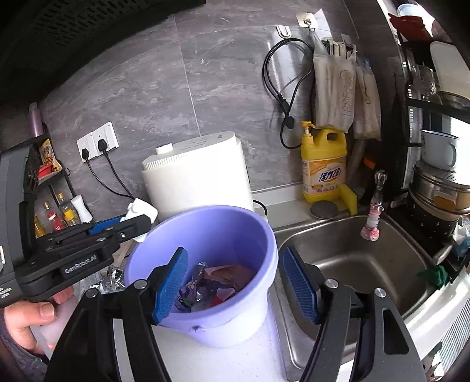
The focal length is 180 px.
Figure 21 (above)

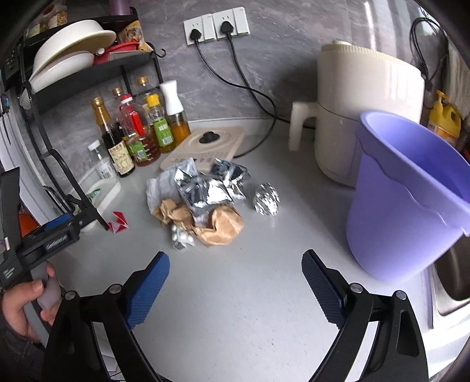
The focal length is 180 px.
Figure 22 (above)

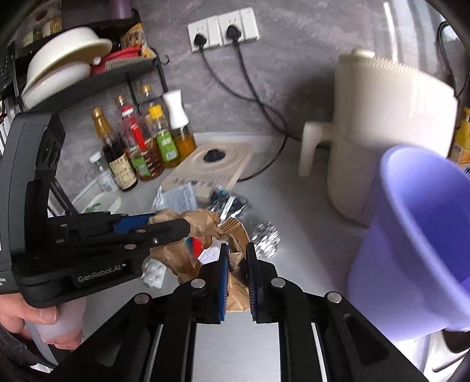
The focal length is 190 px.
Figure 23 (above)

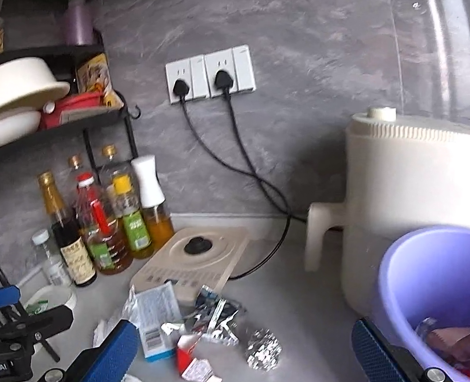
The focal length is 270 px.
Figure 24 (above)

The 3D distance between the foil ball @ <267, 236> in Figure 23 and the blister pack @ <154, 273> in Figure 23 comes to 186 mm.
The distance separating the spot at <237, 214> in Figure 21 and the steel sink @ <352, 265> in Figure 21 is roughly 440 mm.
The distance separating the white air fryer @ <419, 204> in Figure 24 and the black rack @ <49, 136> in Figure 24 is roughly 517 mm.
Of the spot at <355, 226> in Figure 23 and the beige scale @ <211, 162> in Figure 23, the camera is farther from the beige scale @ <211, 162> in Figure 23.
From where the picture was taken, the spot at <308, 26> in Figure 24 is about 397 mm away.
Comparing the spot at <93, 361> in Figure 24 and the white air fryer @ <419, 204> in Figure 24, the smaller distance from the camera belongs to the spot at <93, 361> in Figure 24.
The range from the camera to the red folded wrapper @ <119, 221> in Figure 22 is 309 mm.
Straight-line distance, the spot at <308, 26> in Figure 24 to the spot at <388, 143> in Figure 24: 297 mm.
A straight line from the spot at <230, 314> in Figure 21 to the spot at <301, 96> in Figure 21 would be 527 mm long.
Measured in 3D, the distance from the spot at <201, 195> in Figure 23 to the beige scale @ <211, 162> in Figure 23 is 121 mm.
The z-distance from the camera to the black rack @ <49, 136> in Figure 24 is 364 mm.
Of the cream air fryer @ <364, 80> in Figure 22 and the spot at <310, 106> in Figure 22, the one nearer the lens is the cream air fryer @ <364, 80> in Figure 22.
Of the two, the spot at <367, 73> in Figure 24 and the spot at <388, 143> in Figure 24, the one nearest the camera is the spot at <388, 143> in Figure 24.
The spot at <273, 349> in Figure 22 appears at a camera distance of 143 mm.
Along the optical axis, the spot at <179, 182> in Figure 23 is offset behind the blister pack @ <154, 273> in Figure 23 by 143 mm.
